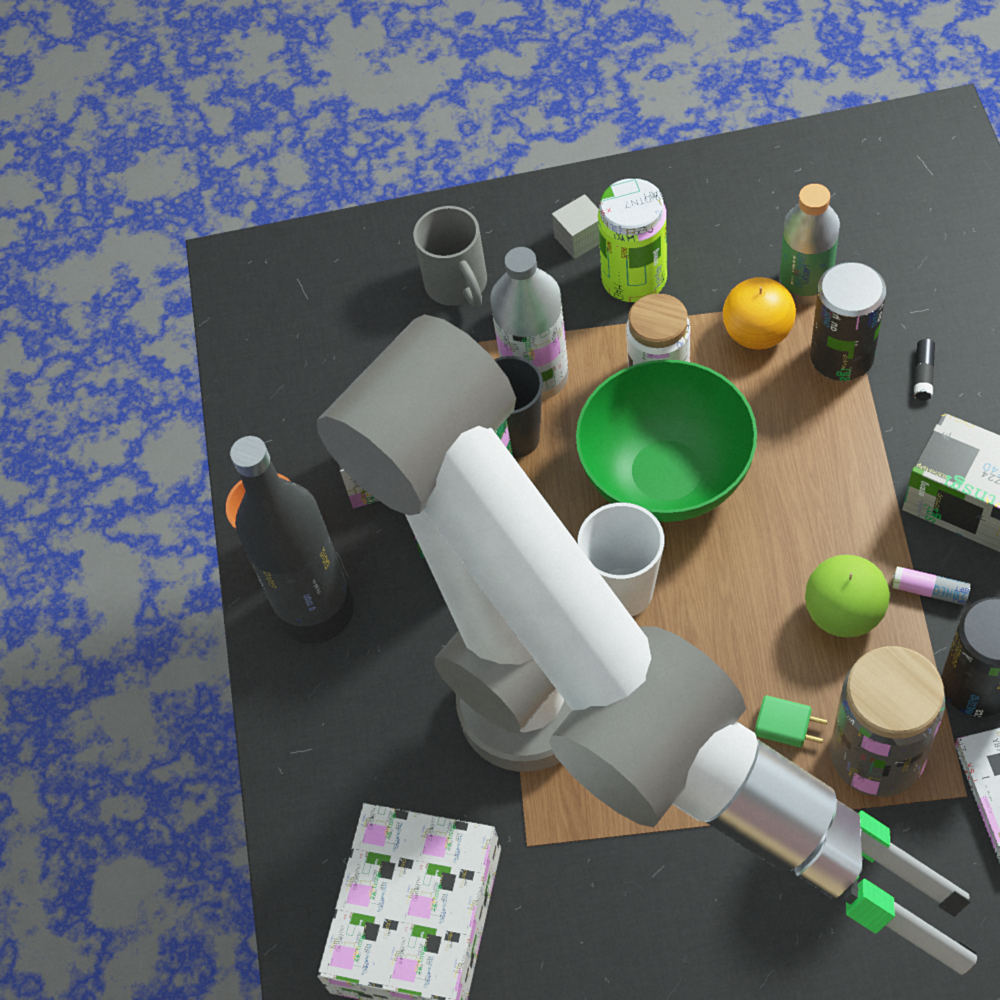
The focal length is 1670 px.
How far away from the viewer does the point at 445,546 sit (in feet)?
4.172

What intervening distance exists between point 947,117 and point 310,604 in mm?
926

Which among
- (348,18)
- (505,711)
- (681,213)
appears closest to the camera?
(505,711)

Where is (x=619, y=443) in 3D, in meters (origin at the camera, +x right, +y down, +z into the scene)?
(0.122, -0.058, 1.706)

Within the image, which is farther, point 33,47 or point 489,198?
point 33,47

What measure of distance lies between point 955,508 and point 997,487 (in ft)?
0.156

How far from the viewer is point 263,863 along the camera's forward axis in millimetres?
1535

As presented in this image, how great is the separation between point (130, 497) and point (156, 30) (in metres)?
1.009

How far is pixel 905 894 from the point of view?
1466mm

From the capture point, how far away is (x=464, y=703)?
1.555 m

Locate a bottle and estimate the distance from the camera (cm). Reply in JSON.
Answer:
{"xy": [808, 243], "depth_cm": 169.7}

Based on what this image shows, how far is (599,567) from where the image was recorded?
5.325ft

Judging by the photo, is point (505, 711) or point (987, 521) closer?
point (505, 711)

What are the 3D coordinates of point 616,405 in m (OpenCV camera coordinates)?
(0.118, -0.096, 1.698)

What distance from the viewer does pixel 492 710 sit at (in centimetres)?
145.5

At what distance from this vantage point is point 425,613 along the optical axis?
5.401ft

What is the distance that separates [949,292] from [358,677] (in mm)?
746

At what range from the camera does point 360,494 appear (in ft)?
5.558
